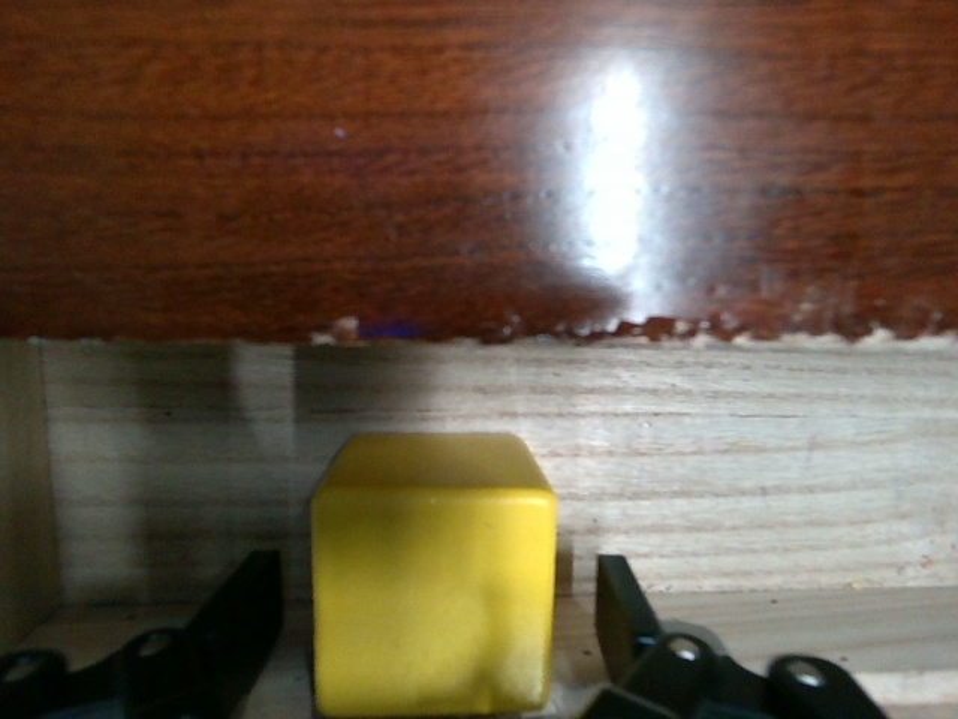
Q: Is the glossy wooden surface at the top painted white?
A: No, it's reddish-brown.
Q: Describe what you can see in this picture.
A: A yellow block sits between two black gripper fingers inside a pale wooden compartment, below a glossy reddish-brown wooden surface with a chipped edge.
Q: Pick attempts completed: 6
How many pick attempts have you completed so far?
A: I have completed 6 pick attempts.
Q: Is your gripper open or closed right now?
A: It's open.
